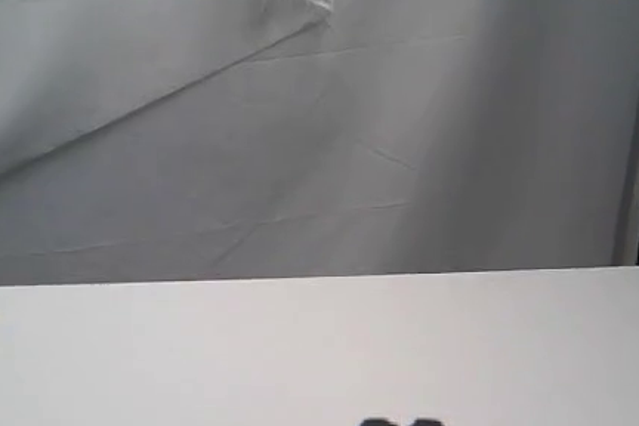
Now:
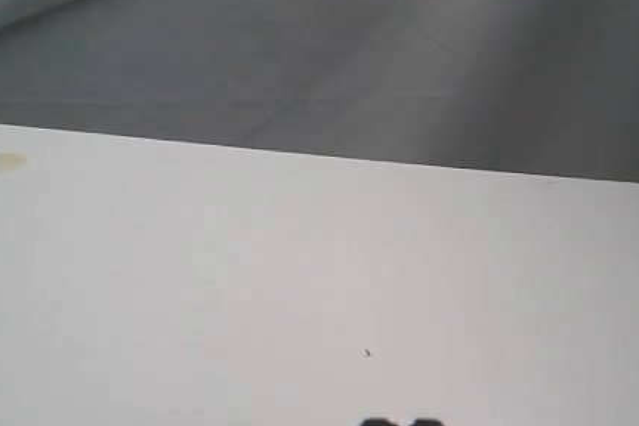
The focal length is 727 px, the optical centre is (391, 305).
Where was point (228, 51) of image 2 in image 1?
[188, 187]
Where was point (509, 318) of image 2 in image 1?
[476, 423]
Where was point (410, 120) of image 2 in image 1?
[370, 230]
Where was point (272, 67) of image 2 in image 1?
[232, 196]
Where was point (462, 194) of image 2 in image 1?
[420, 302]
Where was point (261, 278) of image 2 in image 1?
[230, 413]
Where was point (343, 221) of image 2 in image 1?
[308, 344]
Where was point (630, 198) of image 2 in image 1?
[582, 287]
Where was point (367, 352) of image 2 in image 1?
out of view
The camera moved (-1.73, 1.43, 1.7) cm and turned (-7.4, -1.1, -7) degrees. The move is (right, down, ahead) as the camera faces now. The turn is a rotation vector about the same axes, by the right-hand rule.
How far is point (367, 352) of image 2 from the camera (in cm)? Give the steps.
In image 1: out of view, so can't triangulate
Depth ≈ 45.1 cm
